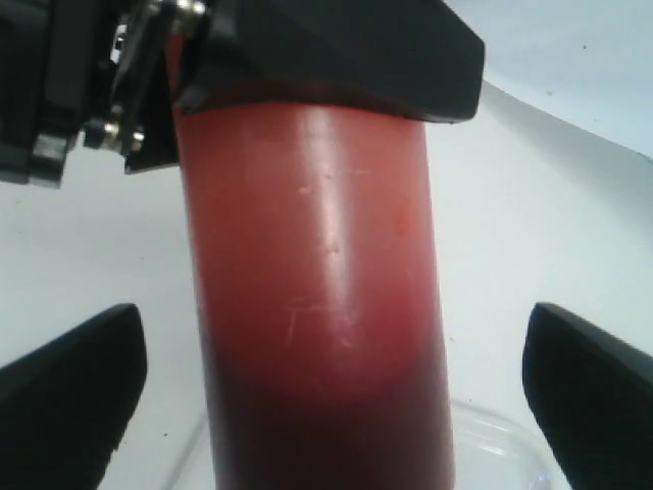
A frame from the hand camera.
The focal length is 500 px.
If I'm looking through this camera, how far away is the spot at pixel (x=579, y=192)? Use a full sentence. Measured from the camera, the spot at pixel (x=579, y=192) is 47.0 cm away.
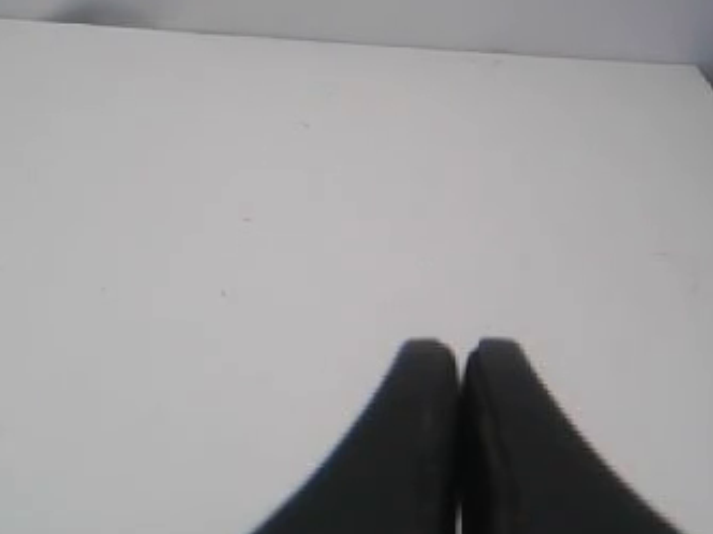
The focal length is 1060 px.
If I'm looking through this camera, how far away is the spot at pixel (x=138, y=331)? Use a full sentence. Measured from the camera, the spot at pixel (x=138, y=331) is 44.8 cm away.
